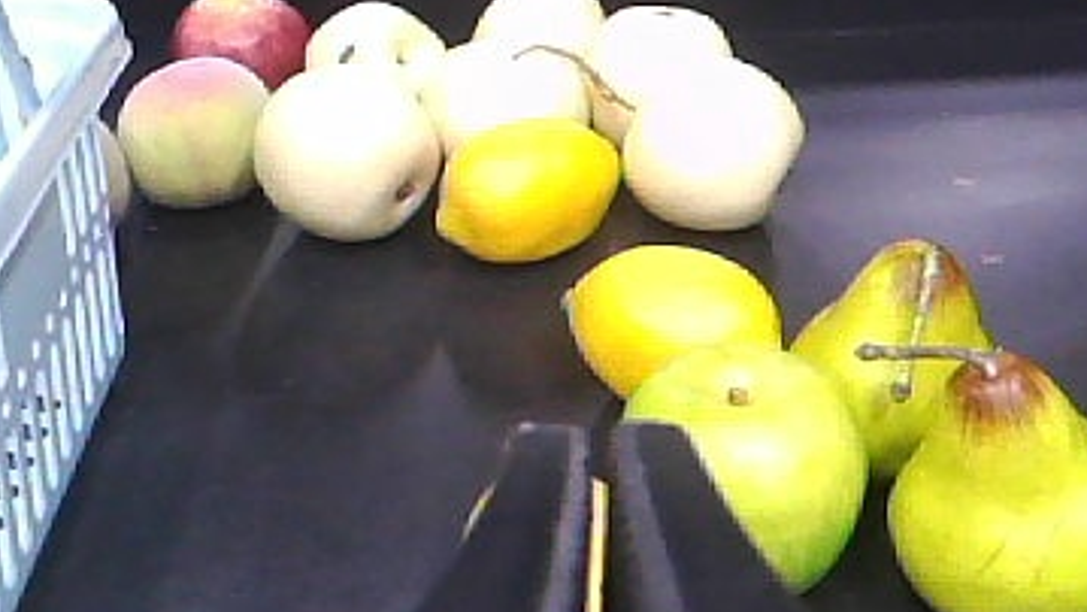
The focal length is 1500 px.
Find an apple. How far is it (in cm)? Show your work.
Pixel: (770, 428)
Edge pixels: (681, 353), (853, 529)
Apparent size = sqrt((853 - 681)^2 + (529 - 353)^2) = 246 px
True size ≈ 7.9 cm
Distance = focal length * true size / apparent size = 1500 * 7.9 / 246 = 48.2 cm
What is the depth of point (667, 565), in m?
0.09
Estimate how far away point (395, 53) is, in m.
0.78
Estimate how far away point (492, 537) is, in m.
0.10
